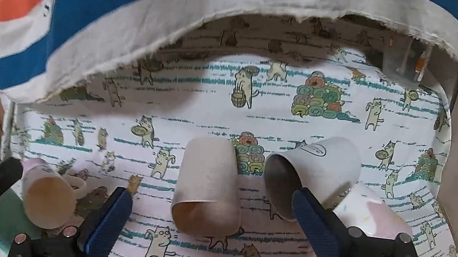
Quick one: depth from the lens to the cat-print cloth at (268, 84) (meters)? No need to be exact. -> ~0.24 meters
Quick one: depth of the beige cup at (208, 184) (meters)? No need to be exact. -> ~0.19 meters
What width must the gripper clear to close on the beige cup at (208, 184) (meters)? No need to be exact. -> ~0.06 meters
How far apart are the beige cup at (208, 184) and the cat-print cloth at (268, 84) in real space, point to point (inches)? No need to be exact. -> ~6 inches
